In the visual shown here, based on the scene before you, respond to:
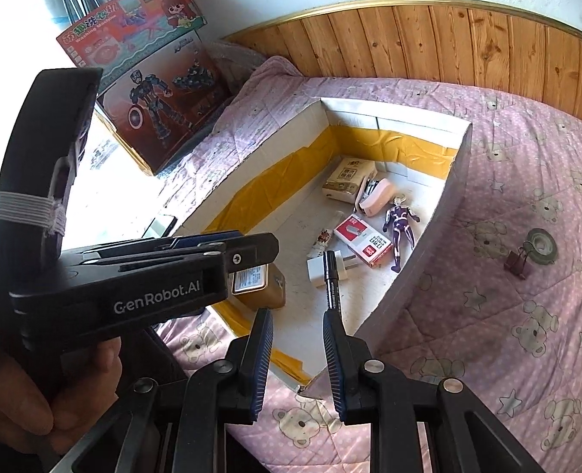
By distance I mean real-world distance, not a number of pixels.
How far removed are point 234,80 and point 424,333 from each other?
96.4cm

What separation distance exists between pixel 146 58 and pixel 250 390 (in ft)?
2.966

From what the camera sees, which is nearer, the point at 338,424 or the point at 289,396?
the point at 338,424

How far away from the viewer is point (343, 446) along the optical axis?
0.193 metres

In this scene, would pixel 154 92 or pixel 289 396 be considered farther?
pixel 154 92

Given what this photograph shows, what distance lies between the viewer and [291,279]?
0.335 meters

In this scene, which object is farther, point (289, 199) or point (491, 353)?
point (289, 199)

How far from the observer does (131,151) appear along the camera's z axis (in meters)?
0.661

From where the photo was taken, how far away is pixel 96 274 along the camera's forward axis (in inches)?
2.61

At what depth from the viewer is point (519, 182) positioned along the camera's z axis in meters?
0.279

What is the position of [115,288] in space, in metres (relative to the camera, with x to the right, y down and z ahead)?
(-0.051, 0.015, 0.064)

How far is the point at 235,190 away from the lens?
1.048 ft

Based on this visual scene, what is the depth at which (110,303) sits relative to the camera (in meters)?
0.063

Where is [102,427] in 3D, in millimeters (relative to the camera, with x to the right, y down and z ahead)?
(-52, 51, 44)

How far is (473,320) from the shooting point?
0.716 feet

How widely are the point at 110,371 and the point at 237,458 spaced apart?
0.223 m

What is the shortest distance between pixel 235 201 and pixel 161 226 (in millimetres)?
293

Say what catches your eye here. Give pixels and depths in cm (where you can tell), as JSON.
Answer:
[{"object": "binder clip", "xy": [518, 264], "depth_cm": 21.8}, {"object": "tape roll", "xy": [542, 244]}]
